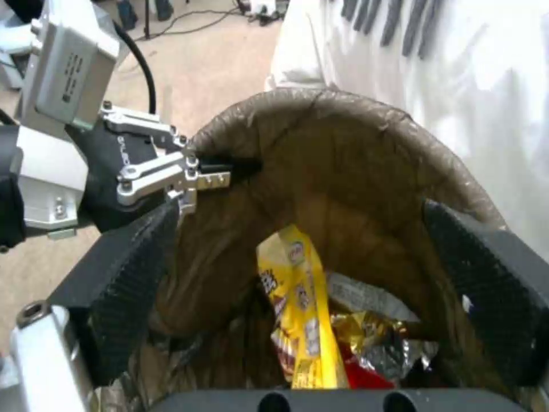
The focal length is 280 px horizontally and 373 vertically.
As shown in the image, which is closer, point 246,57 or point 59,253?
point 59,253

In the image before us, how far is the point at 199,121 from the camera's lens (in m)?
1.199

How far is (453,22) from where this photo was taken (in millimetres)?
338

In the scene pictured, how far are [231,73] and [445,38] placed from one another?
1.224 meters

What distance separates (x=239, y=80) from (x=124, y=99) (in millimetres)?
577

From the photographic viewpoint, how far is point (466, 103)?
1.081 ft

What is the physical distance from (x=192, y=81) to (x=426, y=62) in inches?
49.92

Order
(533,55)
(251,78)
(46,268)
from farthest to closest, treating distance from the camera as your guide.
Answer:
(251,78) → (46,268) → (533,55)

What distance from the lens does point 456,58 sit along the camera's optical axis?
338mm

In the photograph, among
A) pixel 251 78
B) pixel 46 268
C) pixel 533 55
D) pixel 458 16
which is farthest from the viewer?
pixel 251 78

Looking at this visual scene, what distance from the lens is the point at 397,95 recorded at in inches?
17.95

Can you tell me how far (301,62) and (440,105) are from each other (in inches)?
17.16

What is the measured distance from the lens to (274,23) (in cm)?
180.2

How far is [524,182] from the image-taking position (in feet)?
0.899

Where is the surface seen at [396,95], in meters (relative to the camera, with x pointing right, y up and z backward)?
(0.199, 0.135, -0.461)

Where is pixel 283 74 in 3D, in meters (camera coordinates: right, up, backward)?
(0.022, 0.267, -0.763)

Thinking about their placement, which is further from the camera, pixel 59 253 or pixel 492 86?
pixel 59 253

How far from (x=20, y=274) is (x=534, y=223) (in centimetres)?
113.5

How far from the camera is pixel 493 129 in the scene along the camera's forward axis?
301 millimetres

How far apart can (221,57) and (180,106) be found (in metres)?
0.419

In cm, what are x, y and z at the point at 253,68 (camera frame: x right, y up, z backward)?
(-11.8, 53.0, -144.5)

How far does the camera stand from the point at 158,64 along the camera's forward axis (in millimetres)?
1617

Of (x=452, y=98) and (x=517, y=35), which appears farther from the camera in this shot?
(x=452, y=98)
